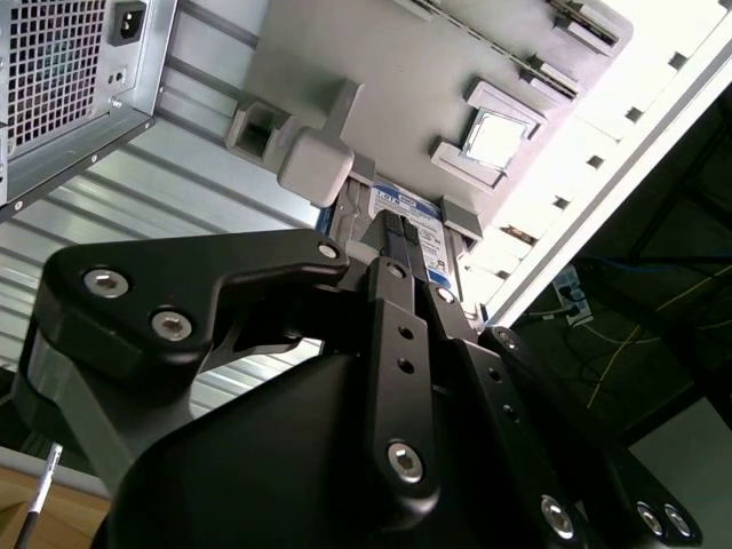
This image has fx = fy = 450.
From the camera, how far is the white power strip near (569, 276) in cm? I'd say 130.8 cm.
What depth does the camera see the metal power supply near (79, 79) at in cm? Roughly 25.1 cm.
